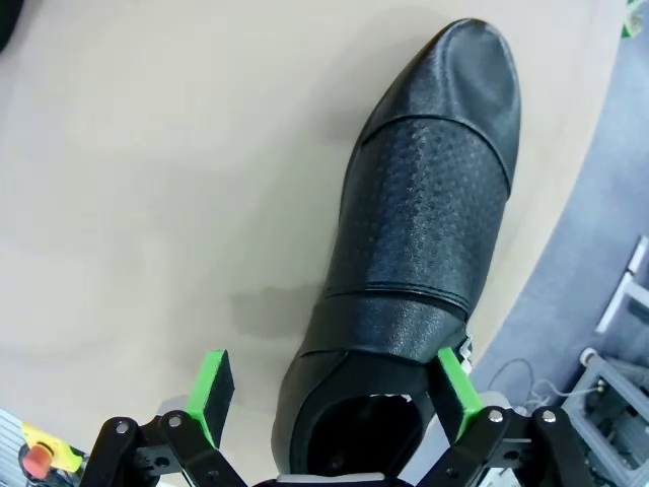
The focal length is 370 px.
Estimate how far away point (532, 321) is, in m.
1.343
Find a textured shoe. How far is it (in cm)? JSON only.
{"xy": [427, 188], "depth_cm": 14.6}
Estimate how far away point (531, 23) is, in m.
0.171
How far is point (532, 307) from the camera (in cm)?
132.3
